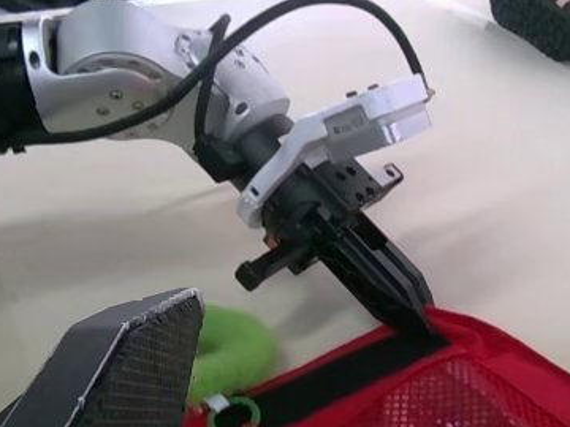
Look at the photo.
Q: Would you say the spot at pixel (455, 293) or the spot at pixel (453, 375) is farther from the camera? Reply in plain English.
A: The spot at pixel (455, 293) is further away.
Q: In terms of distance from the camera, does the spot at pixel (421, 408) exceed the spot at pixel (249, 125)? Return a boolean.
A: false
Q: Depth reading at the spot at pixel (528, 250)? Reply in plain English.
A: About 0.351 meters from the camera.
